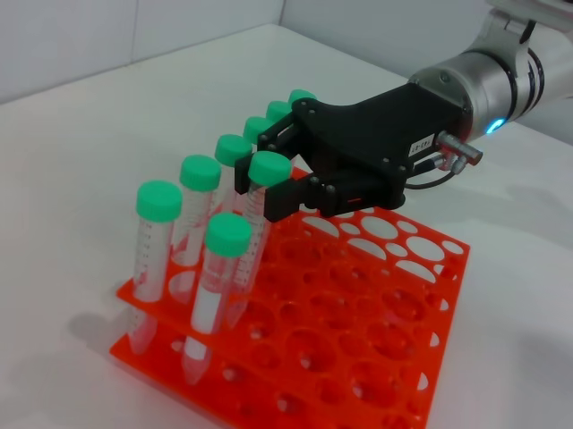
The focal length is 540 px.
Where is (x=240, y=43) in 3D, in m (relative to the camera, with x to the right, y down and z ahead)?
(-0.060, -0.260, 0.819)

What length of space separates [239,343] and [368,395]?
0.08 meters

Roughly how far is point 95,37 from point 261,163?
38.4 centimetres

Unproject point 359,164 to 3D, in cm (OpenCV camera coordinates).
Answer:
(4.2, -2.8, 28.9)

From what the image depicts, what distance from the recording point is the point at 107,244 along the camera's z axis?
38.9 centimetres

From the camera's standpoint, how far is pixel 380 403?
28.3cm

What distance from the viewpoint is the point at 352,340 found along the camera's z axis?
301 millimetres

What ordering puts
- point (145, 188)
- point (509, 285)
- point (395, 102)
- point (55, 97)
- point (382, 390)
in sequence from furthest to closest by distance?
point (55, 97)
point (509, 285)
point (395, 102)
point (382, 390)
point (145, 188)

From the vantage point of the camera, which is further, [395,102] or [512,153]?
[512,153]

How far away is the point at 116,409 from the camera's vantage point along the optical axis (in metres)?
0.29

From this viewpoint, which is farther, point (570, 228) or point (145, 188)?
point (570, 228)

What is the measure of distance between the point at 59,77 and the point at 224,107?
0.17m

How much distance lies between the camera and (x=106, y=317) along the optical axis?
0.34 meters

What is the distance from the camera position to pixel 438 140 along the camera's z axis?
1.073 feet

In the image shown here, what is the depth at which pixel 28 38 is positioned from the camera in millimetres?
499

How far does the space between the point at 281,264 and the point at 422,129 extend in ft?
0.38

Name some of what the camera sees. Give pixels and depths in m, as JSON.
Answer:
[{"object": "rack", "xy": [445, 268], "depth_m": 0.392}, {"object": "tube", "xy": [267, 169], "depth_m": 0.275}]

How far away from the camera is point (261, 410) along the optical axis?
0.30 m
